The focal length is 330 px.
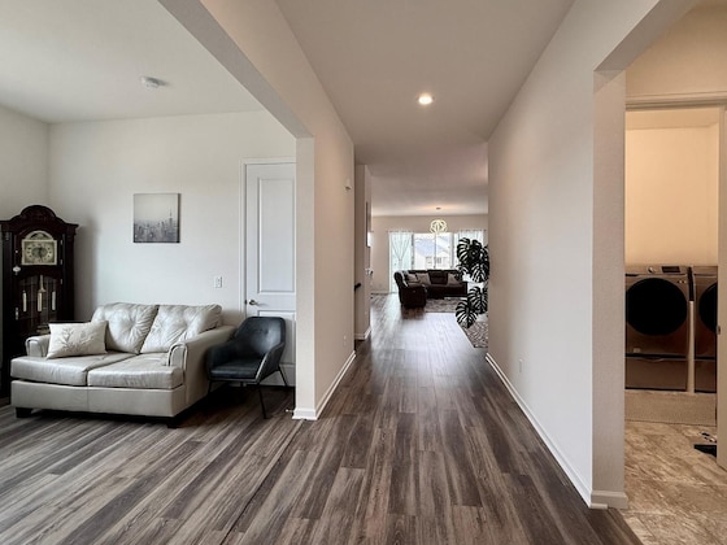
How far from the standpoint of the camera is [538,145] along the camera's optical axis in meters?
2.45

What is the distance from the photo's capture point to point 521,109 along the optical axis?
9.29 ft

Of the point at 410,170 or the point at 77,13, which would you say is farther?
the point at 410,170

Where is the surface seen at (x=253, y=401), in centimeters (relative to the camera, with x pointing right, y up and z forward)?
(-105, -123, 327)

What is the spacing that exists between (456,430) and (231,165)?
336cm

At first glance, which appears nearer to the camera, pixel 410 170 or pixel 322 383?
pixel 322 383

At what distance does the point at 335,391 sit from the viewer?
3.43 meters

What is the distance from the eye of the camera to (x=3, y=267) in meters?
3.45

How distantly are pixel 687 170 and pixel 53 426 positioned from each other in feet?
18.8

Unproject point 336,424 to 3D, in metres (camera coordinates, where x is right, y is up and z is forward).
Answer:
(-0.21, -1.22, 2.73)

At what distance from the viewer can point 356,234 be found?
5.32m

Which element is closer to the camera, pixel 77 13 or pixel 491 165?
pixel 77 13

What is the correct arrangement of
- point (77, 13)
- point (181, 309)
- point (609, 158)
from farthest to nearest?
point (181, 309) > point (77, 13) > point (609, 158)

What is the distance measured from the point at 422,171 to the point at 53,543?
577 centimetres

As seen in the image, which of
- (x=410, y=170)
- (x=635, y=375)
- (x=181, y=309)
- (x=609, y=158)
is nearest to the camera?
(x=609, y=158)

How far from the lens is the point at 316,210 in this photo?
283 cm

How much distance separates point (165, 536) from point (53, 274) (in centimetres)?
328

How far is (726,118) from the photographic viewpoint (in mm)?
1930

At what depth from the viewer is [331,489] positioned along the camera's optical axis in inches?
77.4

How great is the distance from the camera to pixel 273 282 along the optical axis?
141 inches

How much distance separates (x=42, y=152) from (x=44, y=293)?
1.64 m

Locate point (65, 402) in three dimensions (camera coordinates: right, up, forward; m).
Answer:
(-2.48, -1.08, 2.89)

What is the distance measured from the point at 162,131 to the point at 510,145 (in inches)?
147
